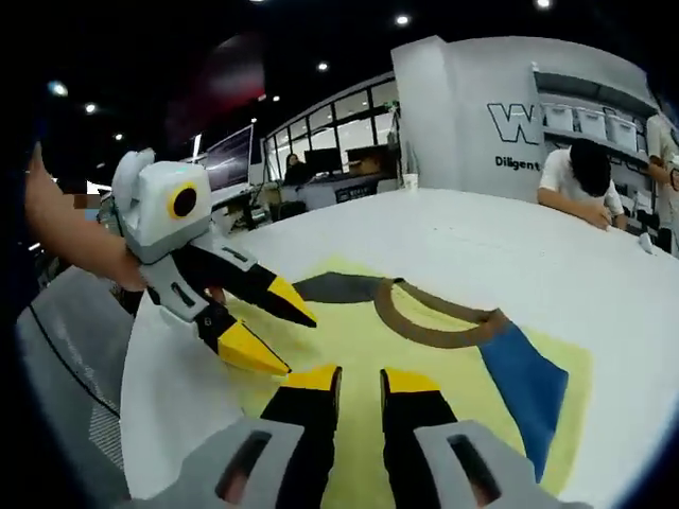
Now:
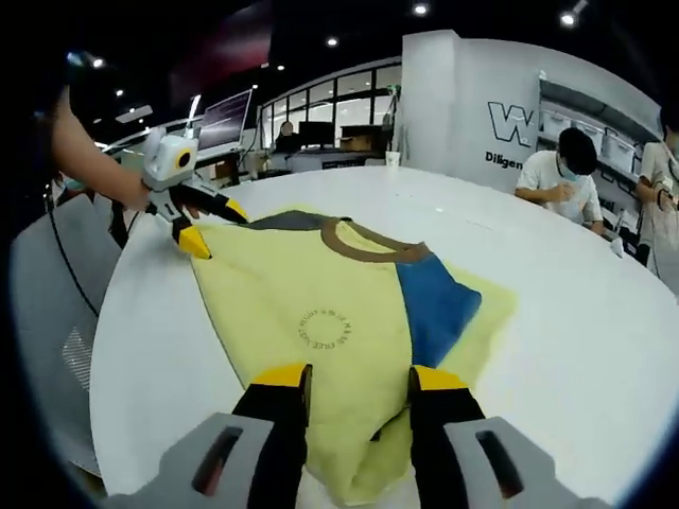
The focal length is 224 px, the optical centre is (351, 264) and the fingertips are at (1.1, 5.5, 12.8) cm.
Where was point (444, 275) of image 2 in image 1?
[528, 349]
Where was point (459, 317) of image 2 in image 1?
[554, 407]
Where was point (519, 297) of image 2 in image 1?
[593, 355]
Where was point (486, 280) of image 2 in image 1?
[563, 342]
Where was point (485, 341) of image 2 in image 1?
[573, 424]
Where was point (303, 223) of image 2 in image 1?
[350, 291]
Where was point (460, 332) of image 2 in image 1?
[556, 425]
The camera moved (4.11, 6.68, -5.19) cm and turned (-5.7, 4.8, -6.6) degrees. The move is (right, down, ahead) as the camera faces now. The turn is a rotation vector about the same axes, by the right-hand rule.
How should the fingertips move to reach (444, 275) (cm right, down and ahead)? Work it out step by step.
Same point in image 1: (528, 349)
Lens distortion: too large to triangulate
Depth by eye: about 20.8 cm
Right of the camera: about 9.2 cm
Down from the camera: about 1.1 cm
Offset = (right, down, depth) - fingertips = (9.2, 1.1, 20.8) - (1.1, 5.5, 12.8) = (8.1, -4.4, 8.0) cm
Between the fingers? no
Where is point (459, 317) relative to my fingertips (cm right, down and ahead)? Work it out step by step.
Same point in image 1: (554, 407)
Lens distortion: too large to triangulate
Depth by eye: about 15.7 cm
Right of the camera: about 8.5 cm
Down from the camera: about 4.2 cm
Offset = (right, down, depth) - fingertips = (8.5, 4.2, 15.7) - (1.1, 5.5, 12.8) = (7.4, -1.3, 2.9) cm
Between the fingers? no
